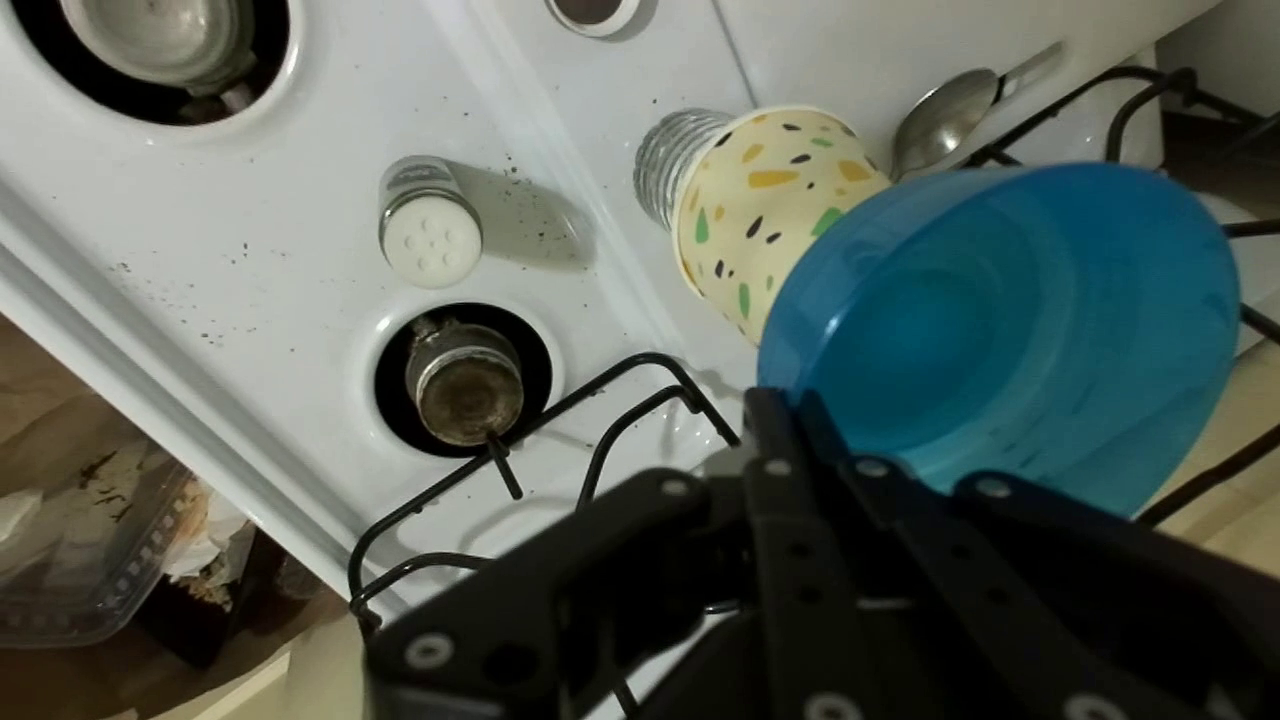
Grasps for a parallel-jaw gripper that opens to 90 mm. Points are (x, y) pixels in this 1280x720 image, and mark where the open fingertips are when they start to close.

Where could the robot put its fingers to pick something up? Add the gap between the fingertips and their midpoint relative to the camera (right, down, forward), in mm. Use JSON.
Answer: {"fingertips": [[393, 422], [528, 454]], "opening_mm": 78, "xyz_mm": [-101, 43, 408]}

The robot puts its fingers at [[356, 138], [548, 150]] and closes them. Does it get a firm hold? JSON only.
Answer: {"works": false, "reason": "slips"}

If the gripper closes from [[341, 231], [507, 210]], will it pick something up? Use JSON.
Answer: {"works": true}

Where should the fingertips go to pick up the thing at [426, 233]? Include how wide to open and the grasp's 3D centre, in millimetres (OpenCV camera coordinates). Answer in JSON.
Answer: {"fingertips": [[354, 235], [497, 209]], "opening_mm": 62, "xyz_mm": [-97, -62, 325]}

